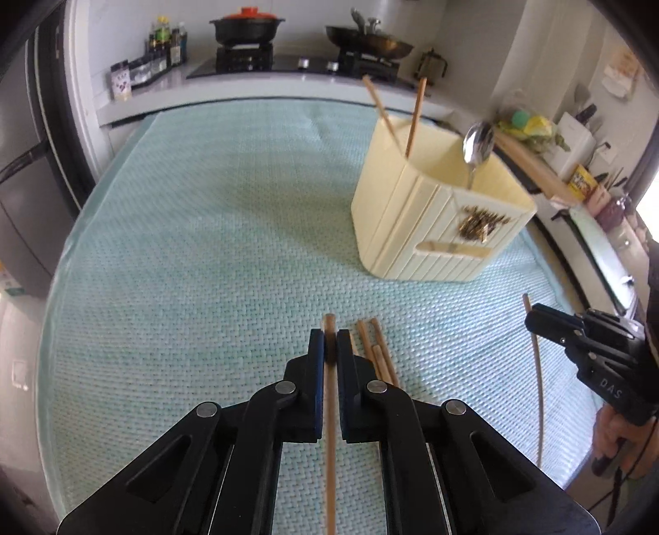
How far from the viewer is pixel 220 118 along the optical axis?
1.367 feet

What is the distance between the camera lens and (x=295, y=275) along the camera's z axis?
24.4 cm

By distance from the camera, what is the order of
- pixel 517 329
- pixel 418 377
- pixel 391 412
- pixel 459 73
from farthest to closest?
pixel 459 73 → pixel 517 329 → pixel 418 377 → pixel 391 412

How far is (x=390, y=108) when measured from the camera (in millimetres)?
582

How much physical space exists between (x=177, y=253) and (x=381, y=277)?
21.5 cm

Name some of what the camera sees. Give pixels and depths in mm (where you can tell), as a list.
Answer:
- pale green woven mat (205, 246): 244 mm
- cream utensil holder (436, 222): 186 mm
- wooden chopstick (330, 452)
- black pot (244, 27)
- pan (368, 41)

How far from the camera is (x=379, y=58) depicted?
62.7 centimetres

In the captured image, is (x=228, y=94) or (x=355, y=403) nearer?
(x=355, y=403)

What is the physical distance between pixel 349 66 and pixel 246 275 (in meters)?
0.837

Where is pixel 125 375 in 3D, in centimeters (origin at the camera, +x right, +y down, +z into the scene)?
(-17.5, 9.0, 15.5)

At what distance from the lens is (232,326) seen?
204mm

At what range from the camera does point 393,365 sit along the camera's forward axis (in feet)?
0.677

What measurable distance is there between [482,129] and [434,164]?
0.077 meters

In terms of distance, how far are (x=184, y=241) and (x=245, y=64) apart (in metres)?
0.678

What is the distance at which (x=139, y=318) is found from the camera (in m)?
0.186

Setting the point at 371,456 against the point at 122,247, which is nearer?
the point at 371,456

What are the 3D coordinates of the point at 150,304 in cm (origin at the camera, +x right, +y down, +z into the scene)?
(-16.6, 3.0, 19.6)

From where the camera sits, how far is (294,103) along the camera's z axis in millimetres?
499
